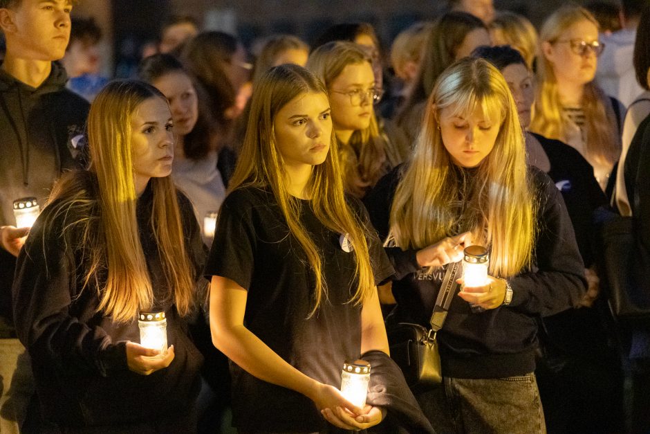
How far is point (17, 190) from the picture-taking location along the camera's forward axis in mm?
7625

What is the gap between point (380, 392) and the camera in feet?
19.4

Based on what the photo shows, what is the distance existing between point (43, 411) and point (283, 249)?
42.8 inches

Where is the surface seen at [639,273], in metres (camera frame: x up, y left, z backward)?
(-0.24, -1.36, -7.75)

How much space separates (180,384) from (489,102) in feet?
5.16

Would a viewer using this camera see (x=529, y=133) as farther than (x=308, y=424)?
Yes

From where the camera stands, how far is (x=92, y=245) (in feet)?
20.3

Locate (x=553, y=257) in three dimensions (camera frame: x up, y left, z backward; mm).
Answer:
(-155, -871, -6844)

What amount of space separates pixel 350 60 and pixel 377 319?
2797mm

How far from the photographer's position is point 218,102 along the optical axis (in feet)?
36.7

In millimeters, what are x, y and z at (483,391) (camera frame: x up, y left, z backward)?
(-657, -599, -6773)

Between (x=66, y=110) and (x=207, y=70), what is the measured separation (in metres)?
3.35

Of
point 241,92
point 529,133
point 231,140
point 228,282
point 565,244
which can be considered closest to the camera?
point 228,282

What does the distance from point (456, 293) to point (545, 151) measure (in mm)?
1918

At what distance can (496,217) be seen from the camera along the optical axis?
6.77 meters

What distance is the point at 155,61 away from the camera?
970cm

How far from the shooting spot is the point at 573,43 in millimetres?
10430

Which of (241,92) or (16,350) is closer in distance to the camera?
(16,350)

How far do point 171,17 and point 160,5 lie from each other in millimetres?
13062

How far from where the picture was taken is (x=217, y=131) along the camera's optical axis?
1022 centimetres

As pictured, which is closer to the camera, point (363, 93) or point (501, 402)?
point (501, 402)

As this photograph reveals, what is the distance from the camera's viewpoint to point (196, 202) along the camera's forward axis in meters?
9.45

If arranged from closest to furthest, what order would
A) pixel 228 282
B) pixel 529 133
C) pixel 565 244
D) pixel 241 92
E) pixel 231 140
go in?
pixel 228 282, pixel 565 244, pixel 529 133, pixel 231 140, pixel 241 92
